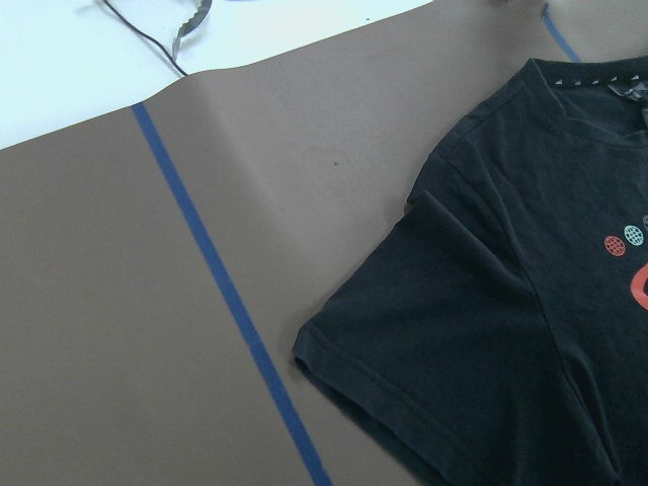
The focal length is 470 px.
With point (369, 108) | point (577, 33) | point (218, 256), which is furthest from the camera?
point (577, 33)

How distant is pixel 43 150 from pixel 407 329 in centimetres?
29.7

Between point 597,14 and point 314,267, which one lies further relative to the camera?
point 597,14

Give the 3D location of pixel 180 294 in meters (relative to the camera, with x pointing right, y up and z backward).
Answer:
(-0.099, -0.033, -0.323)

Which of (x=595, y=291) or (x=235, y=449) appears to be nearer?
(x=235, y=449)

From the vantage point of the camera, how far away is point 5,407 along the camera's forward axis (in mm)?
283

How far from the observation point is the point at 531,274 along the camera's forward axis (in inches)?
13.98

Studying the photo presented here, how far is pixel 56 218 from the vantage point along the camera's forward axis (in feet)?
1.082

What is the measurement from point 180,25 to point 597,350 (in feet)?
1.714

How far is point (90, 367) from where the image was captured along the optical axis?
0.298 metres

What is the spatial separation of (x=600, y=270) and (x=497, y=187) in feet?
0.338

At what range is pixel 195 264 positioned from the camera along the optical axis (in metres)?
0.333

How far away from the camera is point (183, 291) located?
32.5cm

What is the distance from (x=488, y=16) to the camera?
462mm

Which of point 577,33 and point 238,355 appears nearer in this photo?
point 238,355

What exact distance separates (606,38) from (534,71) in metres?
0.132

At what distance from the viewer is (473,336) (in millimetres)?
340

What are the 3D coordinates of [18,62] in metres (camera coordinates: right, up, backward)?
(-0.316, 0.190, -0.484)

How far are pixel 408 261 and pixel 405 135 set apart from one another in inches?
4.55

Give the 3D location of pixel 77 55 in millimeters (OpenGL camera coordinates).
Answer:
(-265, 205, -504)

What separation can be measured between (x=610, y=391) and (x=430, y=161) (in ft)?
0.702

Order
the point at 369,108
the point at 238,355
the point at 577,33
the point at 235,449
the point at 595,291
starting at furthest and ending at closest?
the point at 577,33
the point at 369,108
the point at 595,291
the point at 238,355
the point at 235,449

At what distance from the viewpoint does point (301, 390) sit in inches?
12.26
